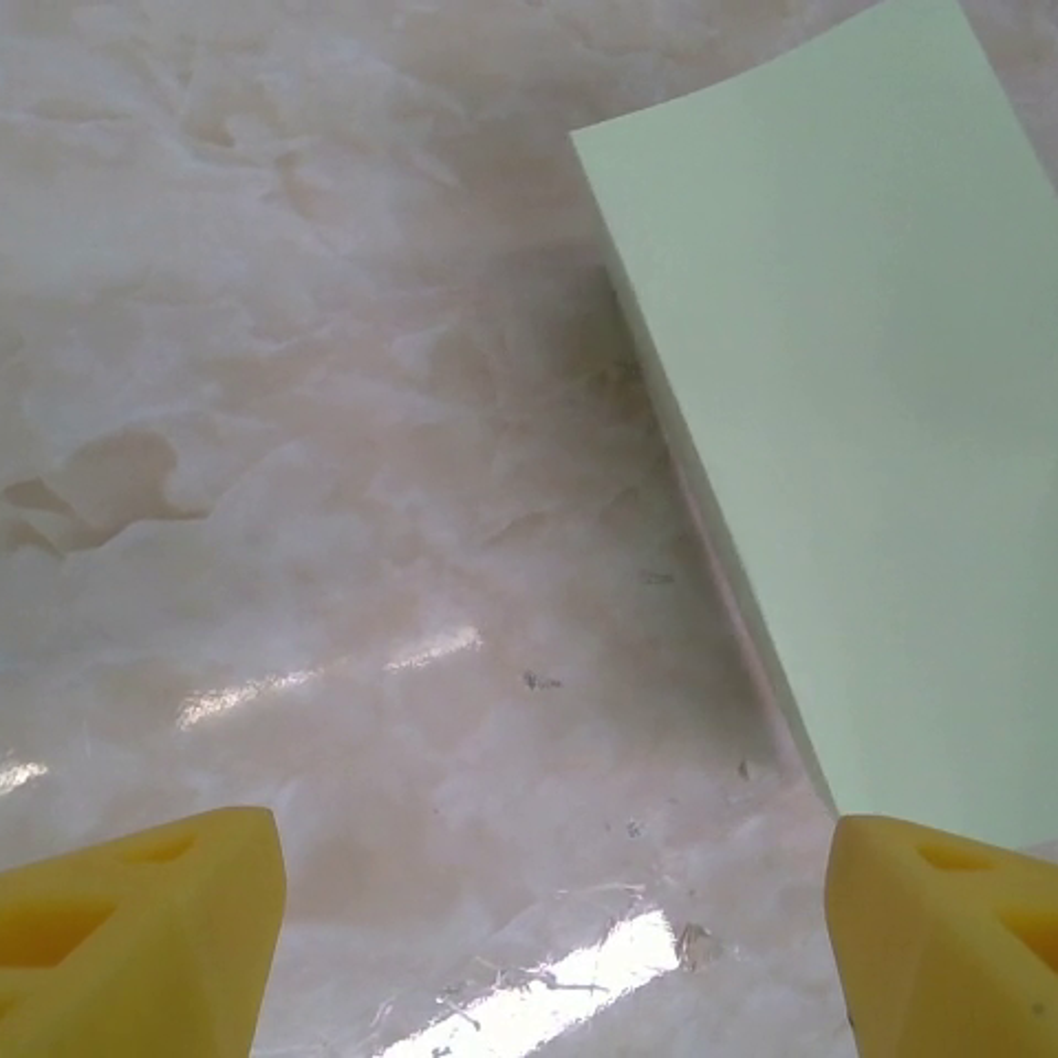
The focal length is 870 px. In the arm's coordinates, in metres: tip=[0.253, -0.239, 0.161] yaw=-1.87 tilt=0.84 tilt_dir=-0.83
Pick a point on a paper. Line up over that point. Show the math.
Paper: pixel (895, 422)
Where the gripper would land: (270, 791)
Error right in the image ≈ 0.116 m
Error up in the image ≈ 0.087 m
Image right, in the arm's axes = (cos(yaw), sin(yaw)) = (cos(-1.87), sin(-1.87)) = (-0.295, -0.956)
Image up, in the arm's axes = (-sin(yaw), cos(yaw)) = (0.956, -0.295)
Move = error right × image right + error up × image up = 0.116 × (-0.295, -0.956) + 0.087 × (0.956, -0.295) = (0.049, -0.137) m
Goal = tip + move = (0.253, -0.239) + (0.049, -0.137) = (0.302, -0.376) m
Length of the move = √(0.049² + (-0.137)²) = 0.145 m
Lined up to begin with (within 0.02 m)? 0.145 ≥ 0.02, so no
